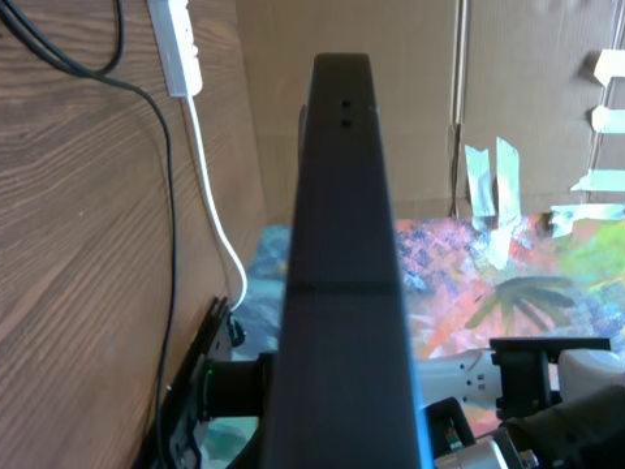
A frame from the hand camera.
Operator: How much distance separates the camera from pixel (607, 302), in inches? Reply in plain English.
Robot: Relative to the camera, pixel (607, 302) sits at a depth of 40.7 in.
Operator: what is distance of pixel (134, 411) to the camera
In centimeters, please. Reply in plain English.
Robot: From where the picture was taken, pixel (134, 411) is about 40.0 cm away.
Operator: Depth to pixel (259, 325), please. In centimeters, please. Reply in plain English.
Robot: Measured from the camera, pixel (259, 325) is 102.3 cm away.
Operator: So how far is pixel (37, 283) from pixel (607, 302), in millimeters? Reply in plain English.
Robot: Measured point to point, pixel (37, 283) and pixel (607, 302) are 1209 mm apart.
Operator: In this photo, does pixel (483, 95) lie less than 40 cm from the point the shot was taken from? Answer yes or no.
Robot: no
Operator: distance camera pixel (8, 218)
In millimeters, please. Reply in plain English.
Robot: Looking through the camera, pixel (8, 218) is about 273 mm away.
